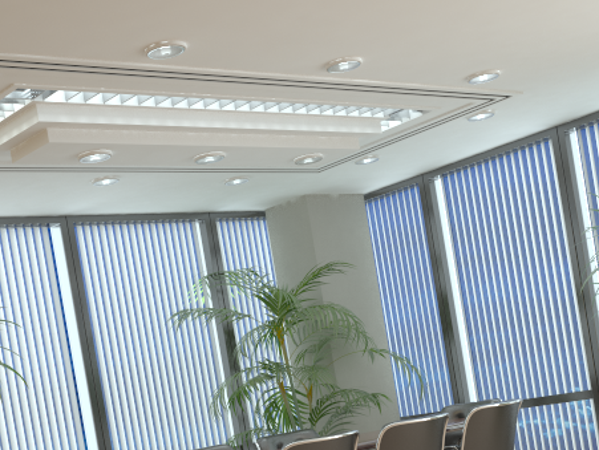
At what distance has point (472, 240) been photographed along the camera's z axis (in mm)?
11282

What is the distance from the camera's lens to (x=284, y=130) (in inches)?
328

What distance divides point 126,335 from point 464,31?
15.4 ft

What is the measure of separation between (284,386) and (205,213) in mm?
1870

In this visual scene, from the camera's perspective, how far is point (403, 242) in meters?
11.9

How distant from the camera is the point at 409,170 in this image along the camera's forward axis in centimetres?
1123

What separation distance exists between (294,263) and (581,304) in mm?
2819

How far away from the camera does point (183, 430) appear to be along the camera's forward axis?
10.8m

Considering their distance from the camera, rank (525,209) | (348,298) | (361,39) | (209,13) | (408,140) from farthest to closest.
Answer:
(348,298)
(525,209)
(408,140)
(361,39)
(209,13)

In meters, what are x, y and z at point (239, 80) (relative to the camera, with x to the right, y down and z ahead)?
(-0.36, -0.84, 7.26)

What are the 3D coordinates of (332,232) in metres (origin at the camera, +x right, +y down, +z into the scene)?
(0.32, 0.09, 11.59)

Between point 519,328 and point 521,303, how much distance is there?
0.83ft

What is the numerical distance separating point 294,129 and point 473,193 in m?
3.28

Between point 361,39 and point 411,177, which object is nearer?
point 361,39

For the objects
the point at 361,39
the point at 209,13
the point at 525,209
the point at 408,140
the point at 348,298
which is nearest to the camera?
the point at 209,13

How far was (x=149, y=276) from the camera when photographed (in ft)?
35.9

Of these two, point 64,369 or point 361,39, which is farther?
point 64,369

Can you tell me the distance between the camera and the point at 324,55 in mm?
7141

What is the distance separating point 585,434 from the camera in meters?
10.4

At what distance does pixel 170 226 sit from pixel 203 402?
171 cm

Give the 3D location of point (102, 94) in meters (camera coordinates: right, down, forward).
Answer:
(-1.19, -0.77, 7.25)

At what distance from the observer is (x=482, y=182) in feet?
36.7

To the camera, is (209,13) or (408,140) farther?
(408,140)
